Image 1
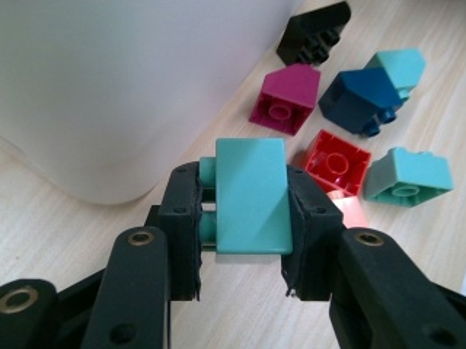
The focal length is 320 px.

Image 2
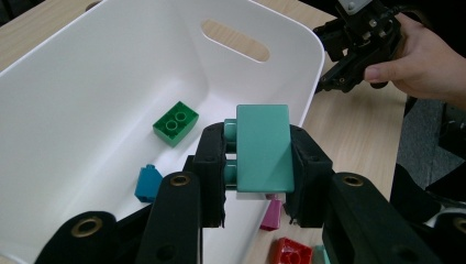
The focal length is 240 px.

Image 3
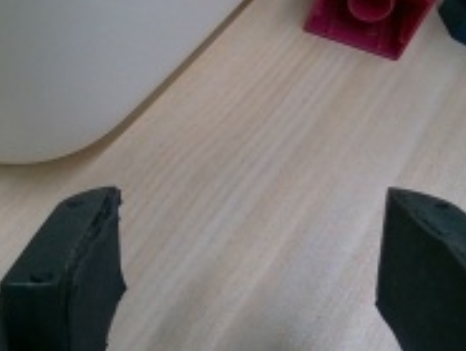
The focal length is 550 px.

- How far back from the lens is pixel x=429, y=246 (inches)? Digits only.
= 2.9
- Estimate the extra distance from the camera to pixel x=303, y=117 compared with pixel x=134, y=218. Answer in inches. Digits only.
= 1.0
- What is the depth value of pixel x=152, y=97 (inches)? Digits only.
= 6.1
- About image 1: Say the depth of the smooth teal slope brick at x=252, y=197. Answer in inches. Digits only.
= 3.7
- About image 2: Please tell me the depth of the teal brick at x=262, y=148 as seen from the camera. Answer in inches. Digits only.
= 3.7
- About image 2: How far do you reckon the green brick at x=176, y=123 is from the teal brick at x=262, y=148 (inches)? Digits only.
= 8.2
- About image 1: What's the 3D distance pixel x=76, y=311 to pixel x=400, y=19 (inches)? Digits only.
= 12.5
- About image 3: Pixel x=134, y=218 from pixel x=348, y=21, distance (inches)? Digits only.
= 3.8
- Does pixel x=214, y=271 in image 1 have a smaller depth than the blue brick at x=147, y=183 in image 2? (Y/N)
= Y
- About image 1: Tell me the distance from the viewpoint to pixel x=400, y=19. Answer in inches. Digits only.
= 10.8
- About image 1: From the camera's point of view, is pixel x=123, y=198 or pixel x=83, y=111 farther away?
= pixel x=123, y=198
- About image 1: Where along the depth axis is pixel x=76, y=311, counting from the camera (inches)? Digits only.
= 2.5
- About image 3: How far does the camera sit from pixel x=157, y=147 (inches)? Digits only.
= 5.8
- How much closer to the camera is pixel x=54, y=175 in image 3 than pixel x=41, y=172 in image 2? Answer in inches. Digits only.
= 2.7
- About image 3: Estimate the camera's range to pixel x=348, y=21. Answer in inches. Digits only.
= 7.0
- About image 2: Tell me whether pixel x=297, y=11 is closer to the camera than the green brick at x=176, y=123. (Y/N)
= N
